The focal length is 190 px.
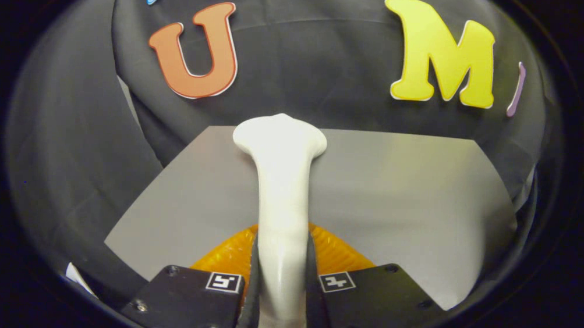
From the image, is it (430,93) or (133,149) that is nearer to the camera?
(430,93)

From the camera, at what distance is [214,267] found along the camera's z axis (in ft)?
0.26

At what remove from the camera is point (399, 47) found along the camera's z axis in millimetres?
273

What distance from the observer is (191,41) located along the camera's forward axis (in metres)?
0.30

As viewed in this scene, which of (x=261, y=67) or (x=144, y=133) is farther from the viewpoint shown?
(x=144, y=133)

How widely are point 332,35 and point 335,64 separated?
0.249 ft

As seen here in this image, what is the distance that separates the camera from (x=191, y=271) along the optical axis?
0.214 feet

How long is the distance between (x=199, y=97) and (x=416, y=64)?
539mm

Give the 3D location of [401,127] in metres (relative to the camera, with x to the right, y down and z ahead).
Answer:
(0.279, -0.100, 0.409)

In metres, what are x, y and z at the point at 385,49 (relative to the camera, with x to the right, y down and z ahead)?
(0.204, -0.273, 0.285)

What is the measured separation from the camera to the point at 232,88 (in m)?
0.39

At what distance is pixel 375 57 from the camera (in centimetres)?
30.5

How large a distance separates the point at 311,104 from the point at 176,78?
36.5 cm

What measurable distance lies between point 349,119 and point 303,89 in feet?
0.44

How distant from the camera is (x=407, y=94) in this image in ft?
1.11

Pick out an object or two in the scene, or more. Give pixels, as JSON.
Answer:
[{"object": "white garment steamer", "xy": [280, 195]}, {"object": "grey table", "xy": [402, 195]}]

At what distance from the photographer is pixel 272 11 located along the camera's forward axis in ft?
0.82

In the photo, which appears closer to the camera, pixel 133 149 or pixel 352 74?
pixel 352 74
